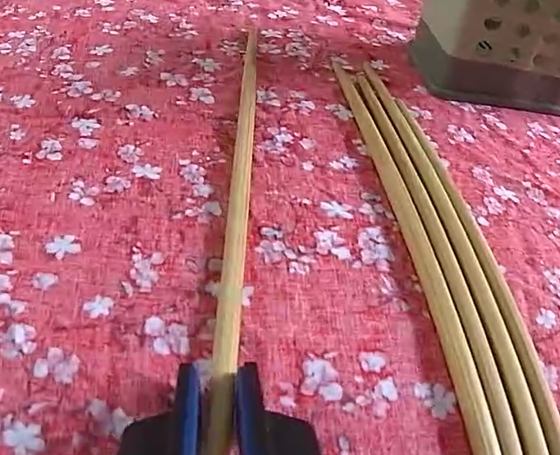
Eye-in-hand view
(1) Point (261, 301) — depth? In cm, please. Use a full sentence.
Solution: The camera is separated from point (261, 301) by 15.0 cm.
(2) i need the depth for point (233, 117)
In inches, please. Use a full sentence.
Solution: From where the picture was taken, point (233, 117) is about 8.3 in away.
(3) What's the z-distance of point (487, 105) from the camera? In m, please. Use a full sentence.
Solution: Point (487, 105) sits 0.250 m from the camera.
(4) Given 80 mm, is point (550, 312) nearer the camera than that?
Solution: no
